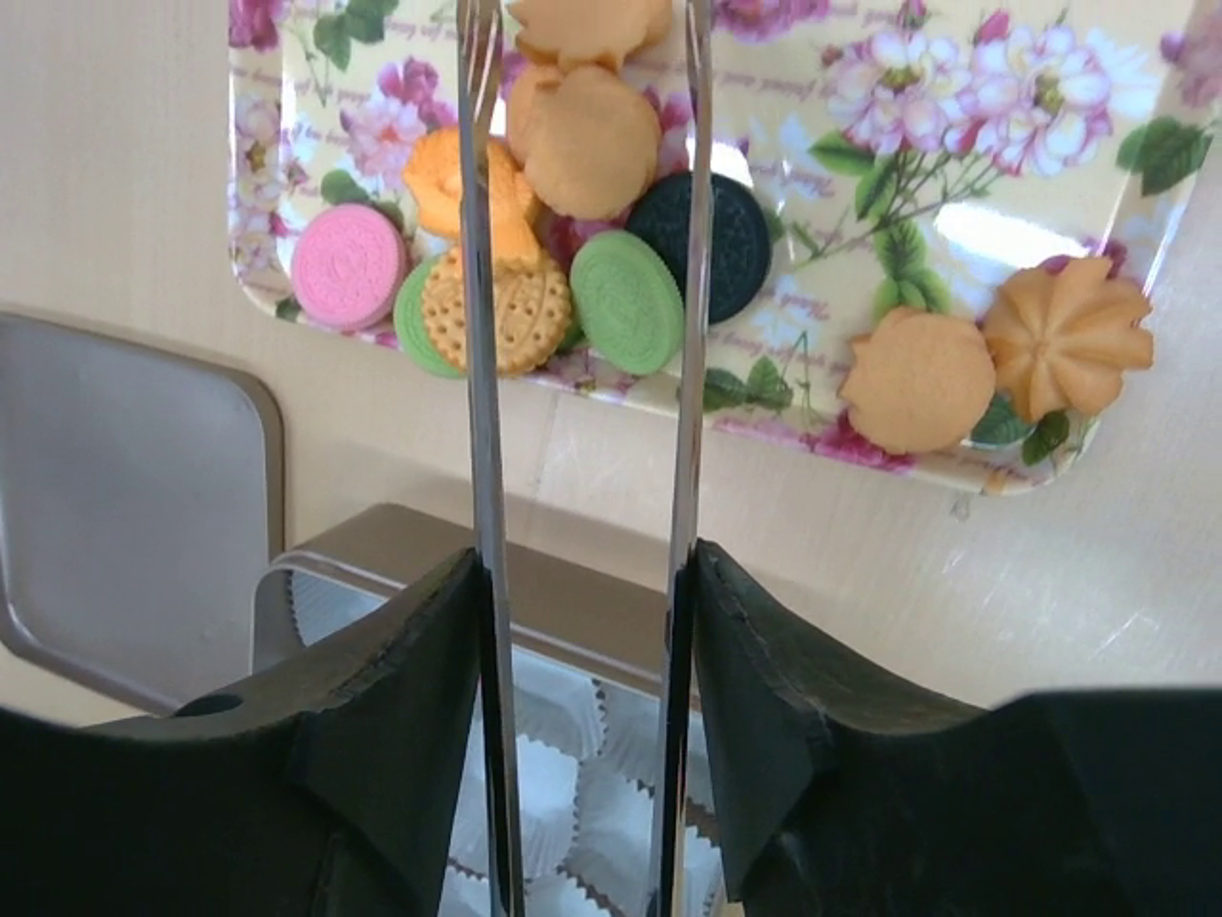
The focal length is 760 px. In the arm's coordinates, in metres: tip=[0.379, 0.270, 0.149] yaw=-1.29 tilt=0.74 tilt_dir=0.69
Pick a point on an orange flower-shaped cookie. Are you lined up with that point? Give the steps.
Orange flower-shaped cookie: at (1062, 335)
Going straight down, the gripper lands at: (716, 453)
Error right in the image ≈ 0.096 m
Error up in the image ≈ 0.042 m
Image right, in the arm's axes = (cos(yaw), sin(yaw)) = (cos(-1.29), sin(-1.29)) = (0.277, -0.961)
Image up, in the arm's axes = (-sin(yaw), cos(yaw)) = (0.961, 0.277)
Move = error right × image right + error up × image up = 0.096 × (0.277, -0.961) + 0.042 × (0.961, 0.277) = (0.067, -0.081) m
Target = tip + move = (0.379, 0.270) + (0.067, -0.081) = (0.446, 0.189) m
Distance to move = √(0.067² + (-0.081)²) = 0.105 m
Lined up (within 0.02 m)? 0.105 ≥ 0.02, so no
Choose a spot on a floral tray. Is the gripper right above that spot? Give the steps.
Floral tray: at (930, 148)
Going straight down, the gripper lands at: (716, 453)
Error right in the image ≈ 0.062 m
Error up in the image ≈ 0.092 m
Image right, in the arm's axes = (cos(yaw), sin(yaw)) = (cos(-1.29), sin(-1.29)) = (0.277, -0.961)
Image up, in the arm's axes = (-sin(yaw), cos(yaw)) = (0.961, 0.277)
Move = error right × image right + error up × image up = 0.062 × (0.277, -0.961) + 0.092 × (0.961, 0.277) = (0.106, -0.034) m
Target = tip + move = (0.379, 0.270) + (0.106, -0.034) = (0.485, 0.236) m
Distance to move = √(0.106² + (-0.034)²) = 0.111 m
Lined up (within 0.02 m)? 0.111 ≥ 0.02, so no
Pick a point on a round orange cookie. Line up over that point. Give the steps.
Round orange cookie: at (919, 386)
Going straight down, the gripper lands at: (716, 453)
Error right in the image ≈ 0.063 m
Error up in the image ≈ 0.027 m
Image right, in the arm's axes = (cos(yaw), sin(yaw)) = (cos(-1.29), sin(-1.29)) = (0.277, -0.961)
Image up, in the arm's axes = (-sin(yaw), cos(yaw)) = (0.961, 0.277)
Move = error right × image right + error up × image up = 0.063 × (0.277, -0.961) + 0.027 × (0.961, 0.277) = (0.043, -0.053) m
Target = tip + move = (0.379, 0.270) + (0.043, -0.053) = (0.422, 0.217) m
Distance to move = √(0.043² + (-0.053)²) = 0.068 m
Lined up before the move (within 0.02 m)? 0.068 ≥ 0.02, so no
